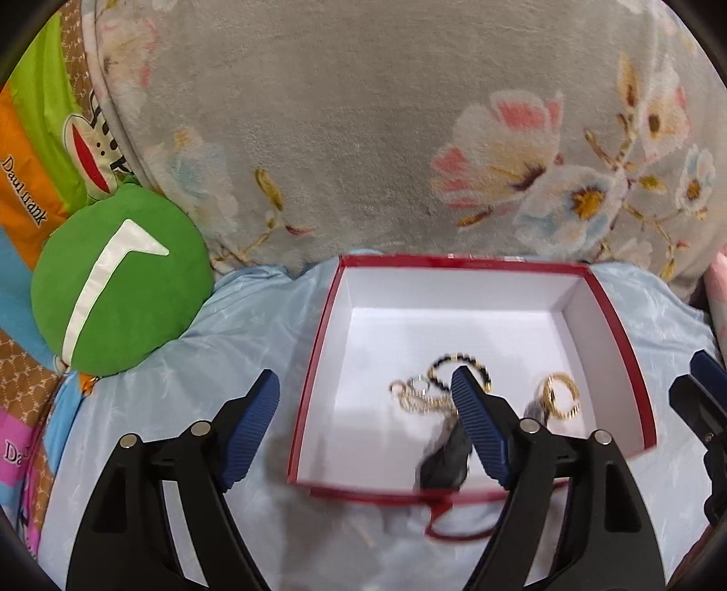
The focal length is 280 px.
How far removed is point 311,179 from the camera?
33.8 cm

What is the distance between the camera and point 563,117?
226 mm

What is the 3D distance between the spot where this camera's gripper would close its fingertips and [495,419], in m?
0.069

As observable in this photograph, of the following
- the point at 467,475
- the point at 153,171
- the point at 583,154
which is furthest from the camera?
the point at 153,171

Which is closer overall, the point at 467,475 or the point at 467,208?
the point at 467,475

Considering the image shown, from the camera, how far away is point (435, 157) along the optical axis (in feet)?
0.994

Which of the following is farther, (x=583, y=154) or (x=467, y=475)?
(x=583, y=154)

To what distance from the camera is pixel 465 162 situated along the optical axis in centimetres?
30.4

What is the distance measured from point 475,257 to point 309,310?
223 millimetres

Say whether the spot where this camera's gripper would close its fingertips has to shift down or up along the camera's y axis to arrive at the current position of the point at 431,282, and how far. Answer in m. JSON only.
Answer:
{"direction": "up", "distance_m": 0.050}

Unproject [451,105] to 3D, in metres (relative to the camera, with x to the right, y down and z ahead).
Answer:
(0.097, -0.210, 0.247)

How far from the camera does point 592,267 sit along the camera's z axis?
401 millimetres

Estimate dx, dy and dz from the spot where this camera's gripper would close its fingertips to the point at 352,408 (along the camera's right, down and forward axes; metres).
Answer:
(-0.012, 0.085, 0.148)

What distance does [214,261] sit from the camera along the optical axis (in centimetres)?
46.3

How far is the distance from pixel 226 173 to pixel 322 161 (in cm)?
13.9

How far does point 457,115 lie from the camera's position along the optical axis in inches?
10.04

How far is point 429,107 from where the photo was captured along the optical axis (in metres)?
0.253

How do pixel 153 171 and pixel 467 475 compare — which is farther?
pixel 153 171

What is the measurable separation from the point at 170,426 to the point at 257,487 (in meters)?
0.143

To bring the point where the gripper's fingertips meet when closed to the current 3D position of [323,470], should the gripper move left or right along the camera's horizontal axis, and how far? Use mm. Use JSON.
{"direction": "left", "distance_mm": 39}

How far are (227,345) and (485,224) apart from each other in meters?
0.405

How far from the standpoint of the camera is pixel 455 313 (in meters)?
0.357

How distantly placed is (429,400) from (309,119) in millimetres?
339

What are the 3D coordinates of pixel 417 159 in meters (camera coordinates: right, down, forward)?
(0.065, -0.165, 0.307)

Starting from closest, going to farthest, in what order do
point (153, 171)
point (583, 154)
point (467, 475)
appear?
1. point (467, 475)
2. point (583, 154)
3. point (153, 171)

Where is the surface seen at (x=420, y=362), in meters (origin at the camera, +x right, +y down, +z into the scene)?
(0.066, 0.077, 0.313)

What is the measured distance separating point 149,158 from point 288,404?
0.425 metres
